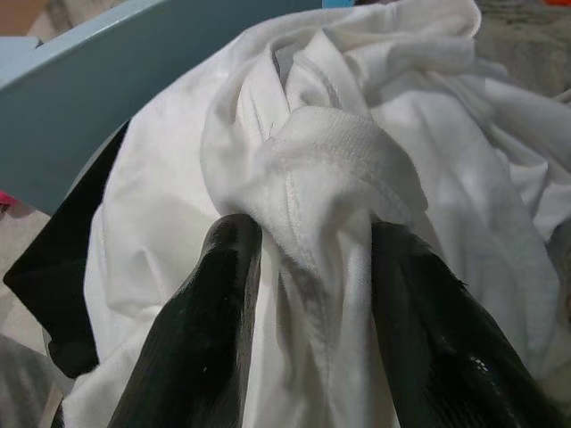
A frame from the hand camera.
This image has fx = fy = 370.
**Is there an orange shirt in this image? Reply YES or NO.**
NO

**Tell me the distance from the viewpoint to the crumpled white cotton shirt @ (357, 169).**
Approximately 8.9 centimeters

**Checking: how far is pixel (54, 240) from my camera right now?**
Approximately 23.3 centimeters

